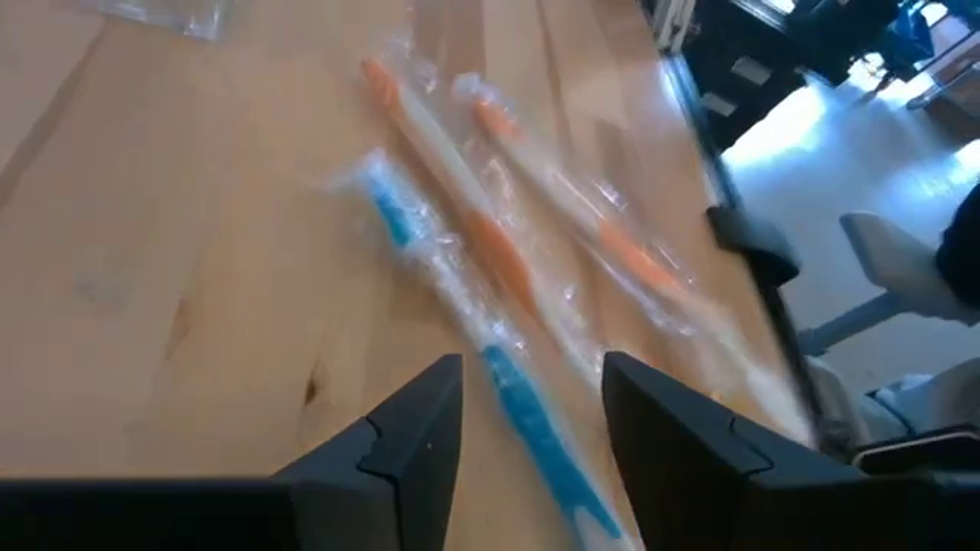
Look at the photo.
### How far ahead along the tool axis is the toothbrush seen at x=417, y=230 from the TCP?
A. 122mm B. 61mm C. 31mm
B

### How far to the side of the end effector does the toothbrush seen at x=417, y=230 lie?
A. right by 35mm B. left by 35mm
B

